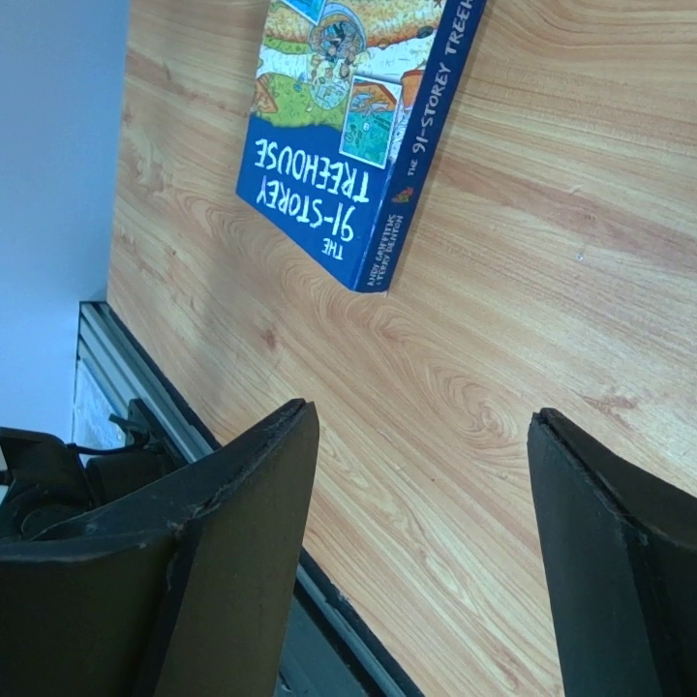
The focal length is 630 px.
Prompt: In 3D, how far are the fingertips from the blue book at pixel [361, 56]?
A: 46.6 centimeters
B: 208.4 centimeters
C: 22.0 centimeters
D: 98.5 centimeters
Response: C

